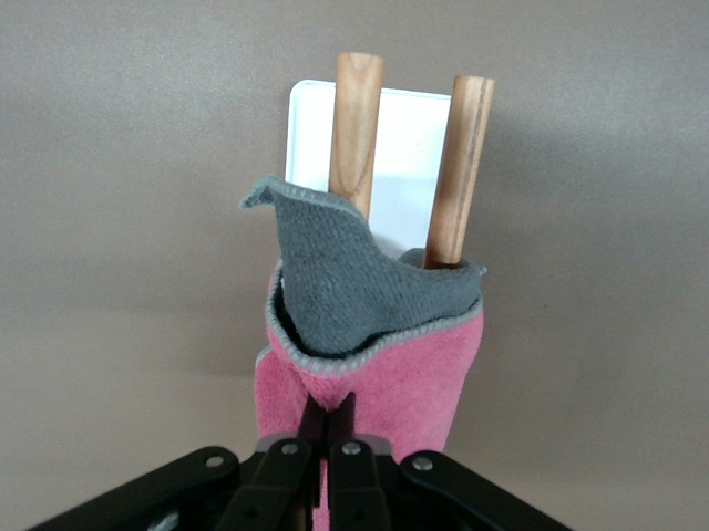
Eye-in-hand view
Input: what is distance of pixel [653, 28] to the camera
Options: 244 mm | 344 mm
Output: 244 mm
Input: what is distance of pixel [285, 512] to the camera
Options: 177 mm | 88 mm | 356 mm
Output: 88 mm
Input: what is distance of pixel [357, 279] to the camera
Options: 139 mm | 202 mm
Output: 139 mm
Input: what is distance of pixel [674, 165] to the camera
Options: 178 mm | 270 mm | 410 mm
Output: 270 mm
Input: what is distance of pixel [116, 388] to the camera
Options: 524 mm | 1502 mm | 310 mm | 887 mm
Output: 310 mm
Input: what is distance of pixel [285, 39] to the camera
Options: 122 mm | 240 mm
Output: 240 mm
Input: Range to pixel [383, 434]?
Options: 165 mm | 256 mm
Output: 165 mm
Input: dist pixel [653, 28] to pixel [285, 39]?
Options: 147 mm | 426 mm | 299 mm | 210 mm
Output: 210 mm
